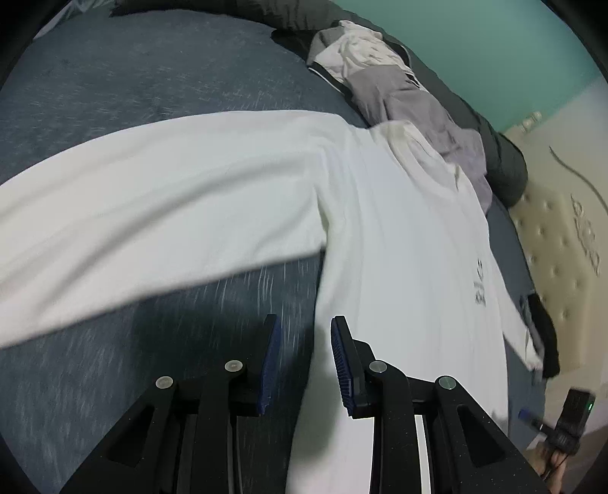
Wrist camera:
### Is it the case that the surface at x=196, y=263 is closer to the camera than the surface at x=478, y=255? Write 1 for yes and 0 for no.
1

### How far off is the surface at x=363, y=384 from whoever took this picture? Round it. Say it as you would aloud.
Seven centimetres

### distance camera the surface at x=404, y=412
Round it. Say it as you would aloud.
Five centimetres

